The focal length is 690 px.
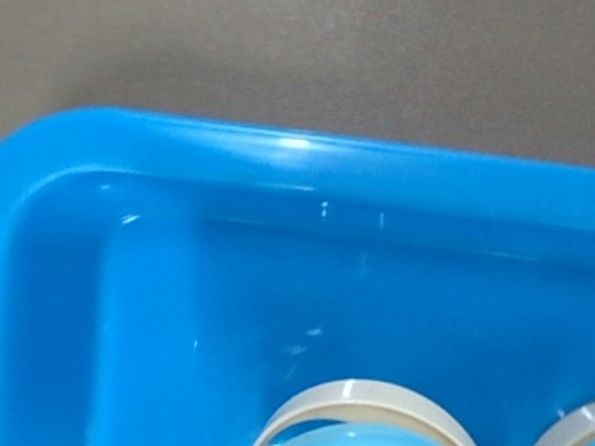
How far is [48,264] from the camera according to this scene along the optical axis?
0.579 feet

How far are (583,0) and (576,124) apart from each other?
32mm

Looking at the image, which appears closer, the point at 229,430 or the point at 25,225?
the point at 25,225

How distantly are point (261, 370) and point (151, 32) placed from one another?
0.094 m

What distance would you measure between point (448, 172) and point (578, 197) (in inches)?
1.15

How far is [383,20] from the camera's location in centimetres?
17.9

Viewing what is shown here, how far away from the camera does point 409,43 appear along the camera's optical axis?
0.587 ft

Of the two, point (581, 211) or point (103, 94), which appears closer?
point (581, 211)

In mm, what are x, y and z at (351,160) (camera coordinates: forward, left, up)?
(150, -12, 14)

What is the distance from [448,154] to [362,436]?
6.3 centimetres

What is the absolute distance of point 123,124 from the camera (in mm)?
157

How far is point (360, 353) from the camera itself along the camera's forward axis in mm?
185

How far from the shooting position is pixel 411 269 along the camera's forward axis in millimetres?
182

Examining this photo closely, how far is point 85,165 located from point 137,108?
36mm

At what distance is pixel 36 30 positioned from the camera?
0.194 meters

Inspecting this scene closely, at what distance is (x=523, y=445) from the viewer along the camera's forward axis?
0.180 m

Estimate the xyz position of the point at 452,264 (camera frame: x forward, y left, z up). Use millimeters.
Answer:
(180, -41, -11)

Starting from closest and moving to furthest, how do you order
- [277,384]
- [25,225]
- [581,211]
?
[581,211] → [25,225] → [277,384]

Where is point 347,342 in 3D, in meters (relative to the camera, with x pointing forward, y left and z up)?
(0.186, -0.014, -0.033)

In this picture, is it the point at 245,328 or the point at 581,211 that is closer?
the point at 581,211

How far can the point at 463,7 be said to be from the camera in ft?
0.578

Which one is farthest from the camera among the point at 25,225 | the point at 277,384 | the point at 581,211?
the point at 277,384

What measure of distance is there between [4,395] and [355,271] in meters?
0.090
